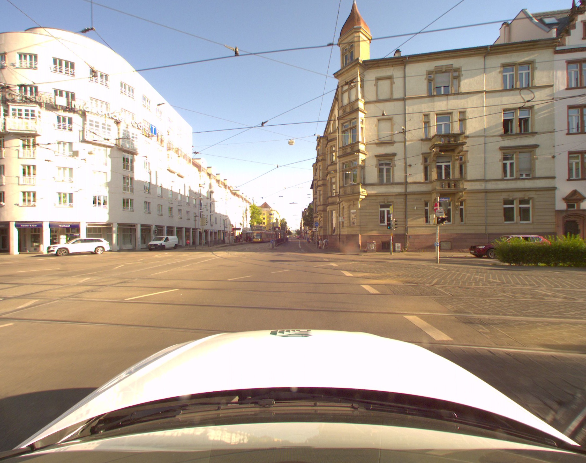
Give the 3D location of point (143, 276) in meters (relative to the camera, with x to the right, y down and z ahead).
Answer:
(-5.86, 1.75, 9.63)

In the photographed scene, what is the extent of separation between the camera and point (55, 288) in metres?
7.42

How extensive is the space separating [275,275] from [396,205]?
17832mm

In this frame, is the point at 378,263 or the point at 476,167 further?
the point at 476,167

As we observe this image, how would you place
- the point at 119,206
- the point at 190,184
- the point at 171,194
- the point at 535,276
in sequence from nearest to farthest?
the point at 535,276, the point at 119,206, the point at 171,194, the point at 190,184

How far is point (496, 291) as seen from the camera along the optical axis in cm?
698

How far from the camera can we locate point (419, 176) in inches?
915

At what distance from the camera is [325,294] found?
22.0 feet

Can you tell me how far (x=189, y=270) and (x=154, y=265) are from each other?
341cm

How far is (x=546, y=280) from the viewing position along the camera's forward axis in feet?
28.3

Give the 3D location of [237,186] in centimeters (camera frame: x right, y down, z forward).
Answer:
(-417, -335, 1861)

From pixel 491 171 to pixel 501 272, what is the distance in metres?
16.5

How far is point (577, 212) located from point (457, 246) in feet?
31.5

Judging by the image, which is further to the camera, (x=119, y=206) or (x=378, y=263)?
(x=119, y=206)

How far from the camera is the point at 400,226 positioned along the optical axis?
2359cm

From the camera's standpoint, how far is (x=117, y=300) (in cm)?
594

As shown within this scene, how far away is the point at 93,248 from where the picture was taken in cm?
2423

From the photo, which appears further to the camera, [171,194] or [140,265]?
[171,194]

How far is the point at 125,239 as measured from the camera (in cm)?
3444

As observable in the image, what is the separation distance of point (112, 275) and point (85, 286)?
2.32 meters

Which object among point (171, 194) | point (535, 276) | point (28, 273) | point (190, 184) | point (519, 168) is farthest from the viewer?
point (190, 184)

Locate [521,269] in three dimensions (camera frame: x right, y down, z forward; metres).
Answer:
(10.77, 1.77, 12.11)

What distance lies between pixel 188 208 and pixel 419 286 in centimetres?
4685
